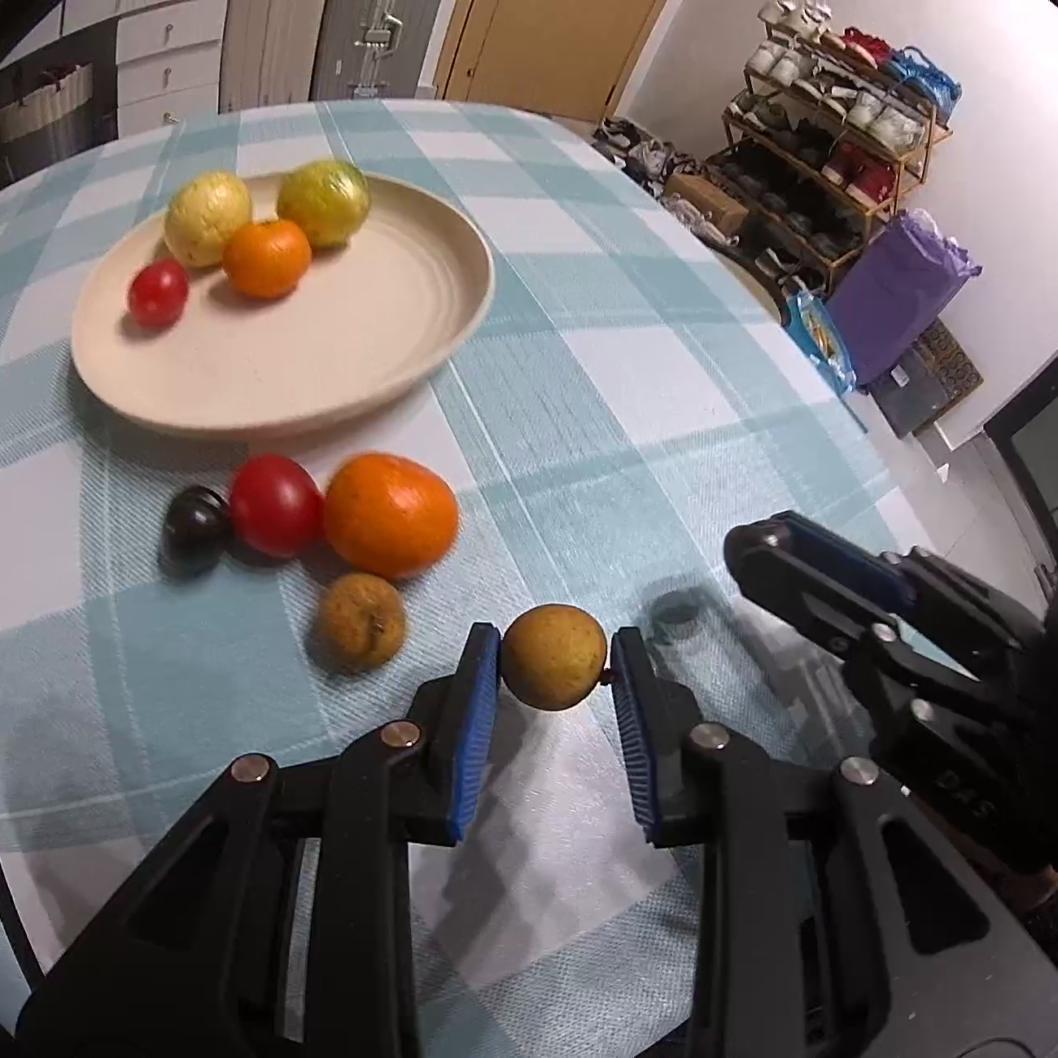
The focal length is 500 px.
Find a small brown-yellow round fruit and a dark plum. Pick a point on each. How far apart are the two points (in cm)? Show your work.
Small brown-yellow round fruit: at (555, 668), depth ≈ 10.9 cm
Dark plum: at (197, 530), depth ≈ 11.6 cm
Difference across the image ≈ 10.6 cm
Depth difference = 11.6 - 10.9 = 0.7 cm
Total distance = sqrt(difference across the image^2 + depth difference^2) = sqrt(10.6^2 + 0.7^2) = 10.6 cm
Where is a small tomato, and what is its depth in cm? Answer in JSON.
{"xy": [159, 291], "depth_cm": 14.3}
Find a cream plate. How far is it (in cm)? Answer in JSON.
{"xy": [374, 326], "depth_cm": 19.7}
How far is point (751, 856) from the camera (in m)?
0.05
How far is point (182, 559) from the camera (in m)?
0.12
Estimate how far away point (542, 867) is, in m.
0.12
